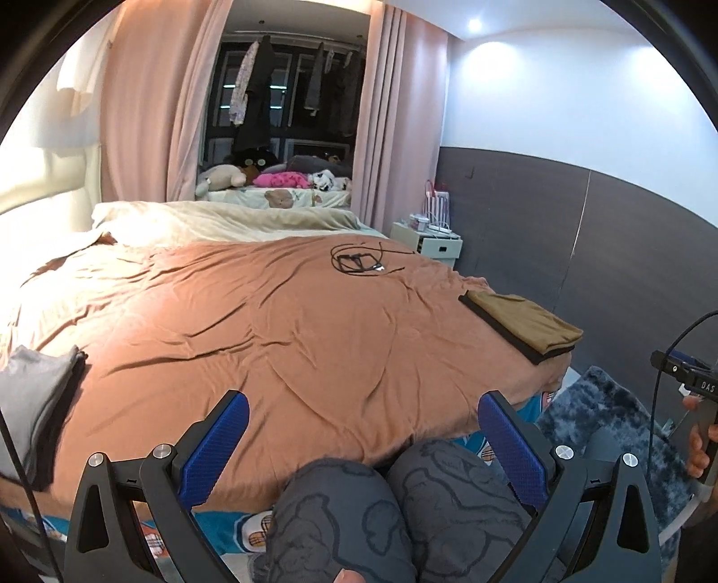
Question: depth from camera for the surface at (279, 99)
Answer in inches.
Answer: About 80.3 inches

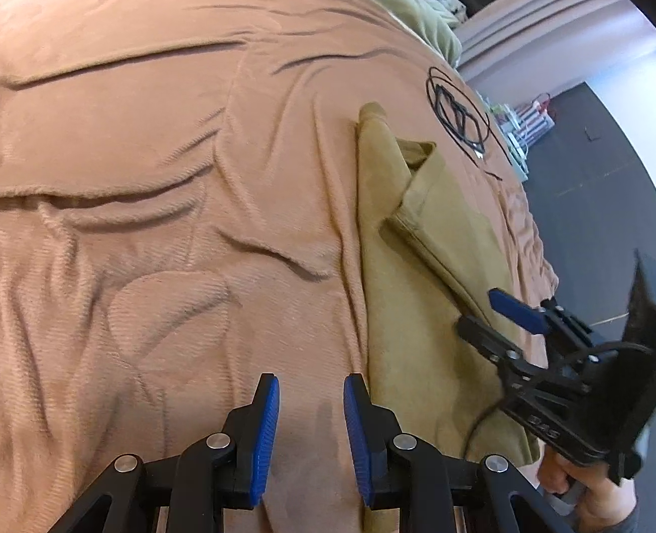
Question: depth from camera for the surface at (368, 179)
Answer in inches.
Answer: About 9.0 inches

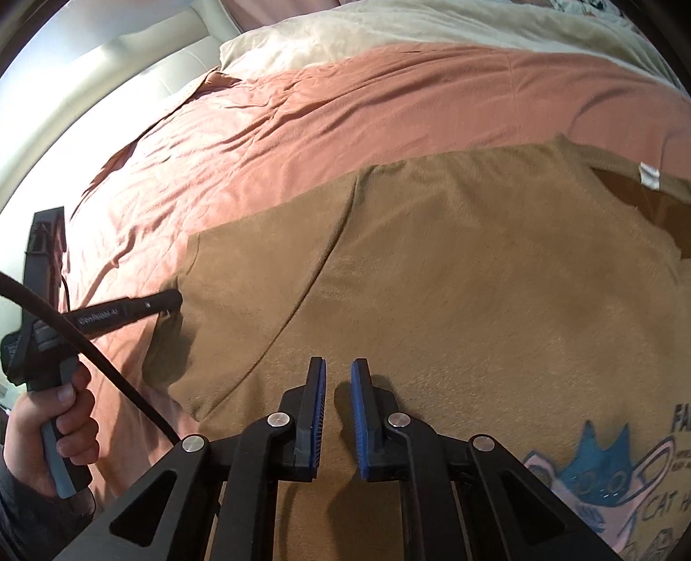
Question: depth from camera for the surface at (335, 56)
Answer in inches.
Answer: About 17.7 inches

